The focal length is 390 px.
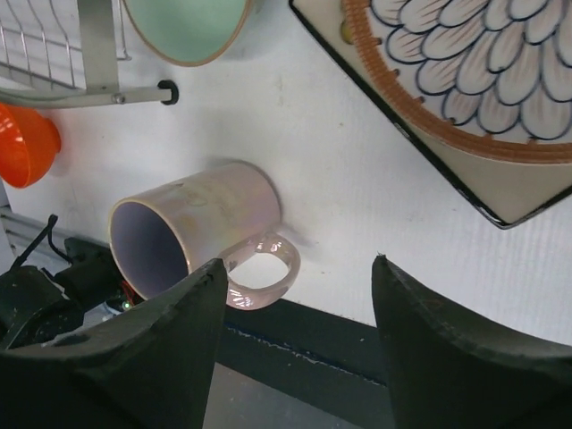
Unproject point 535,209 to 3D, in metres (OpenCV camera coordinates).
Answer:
(0.148, -0.003, 0.220)

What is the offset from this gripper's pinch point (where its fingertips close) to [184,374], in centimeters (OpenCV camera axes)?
(-3.0, 2.0, -5.4)

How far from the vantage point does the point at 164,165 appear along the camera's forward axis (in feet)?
1.36

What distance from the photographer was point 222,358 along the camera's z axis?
478 millimetres

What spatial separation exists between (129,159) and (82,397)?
0.43 m

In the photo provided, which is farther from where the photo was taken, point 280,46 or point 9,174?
point 9,174

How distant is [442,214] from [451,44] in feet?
0.37

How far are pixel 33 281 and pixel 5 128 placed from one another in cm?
19.6

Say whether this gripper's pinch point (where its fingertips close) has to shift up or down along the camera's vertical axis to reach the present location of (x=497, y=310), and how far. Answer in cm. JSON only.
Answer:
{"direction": "down", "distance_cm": 5.1}

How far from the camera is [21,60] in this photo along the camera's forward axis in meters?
0.49

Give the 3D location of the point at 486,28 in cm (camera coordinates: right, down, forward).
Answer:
(11.2, -10.3, 20.8)

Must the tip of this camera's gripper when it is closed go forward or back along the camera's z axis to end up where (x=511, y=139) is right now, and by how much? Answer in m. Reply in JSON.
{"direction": "forward", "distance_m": 0.050}

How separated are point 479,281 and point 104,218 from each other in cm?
45.3

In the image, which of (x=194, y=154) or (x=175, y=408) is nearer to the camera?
(x=175, y=408)

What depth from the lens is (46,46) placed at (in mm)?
456

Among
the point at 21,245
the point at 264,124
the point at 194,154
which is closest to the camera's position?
the point at 264,124

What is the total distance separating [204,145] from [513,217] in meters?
0.27

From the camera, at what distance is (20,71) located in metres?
0.50

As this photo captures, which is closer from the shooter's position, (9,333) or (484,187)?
(484,187)

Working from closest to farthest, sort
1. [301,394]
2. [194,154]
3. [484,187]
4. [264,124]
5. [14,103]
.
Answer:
[484,187], [14,103], [264,124], [194,154], [301,394]

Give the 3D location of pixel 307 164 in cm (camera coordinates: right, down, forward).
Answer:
(1.8, -4.2, 31.9)

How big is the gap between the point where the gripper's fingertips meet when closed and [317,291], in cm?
21.8

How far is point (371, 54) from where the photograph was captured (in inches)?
8.62

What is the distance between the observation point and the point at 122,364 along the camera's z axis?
0.06m

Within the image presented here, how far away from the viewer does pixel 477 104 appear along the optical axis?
212 mm

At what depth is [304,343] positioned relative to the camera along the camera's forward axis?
15.46 inches

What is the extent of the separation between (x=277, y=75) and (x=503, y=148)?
0.18 m
